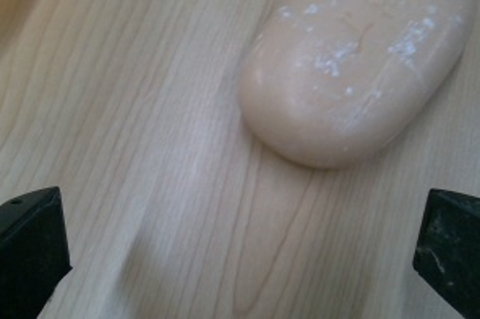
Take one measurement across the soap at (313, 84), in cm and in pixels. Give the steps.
Actual size ≈ 6.4 cm
Edges: (239, 84), (440, 84)
Size in pixels = 440 - 239 = 201 px
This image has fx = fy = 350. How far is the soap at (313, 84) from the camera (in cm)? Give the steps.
Distance = focal length * actual size / size in pixels = 350 * 6.4 / 201 = 11.1 cm
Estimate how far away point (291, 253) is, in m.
0.12
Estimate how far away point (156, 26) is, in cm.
14.9
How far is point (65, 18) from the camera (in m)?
0.15
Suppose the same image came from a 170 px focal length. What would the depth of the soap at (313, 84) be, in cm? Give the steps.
Distance = focal length * actual size / size in pixels = 170 * 6.4 / 201 = 5.4 cm
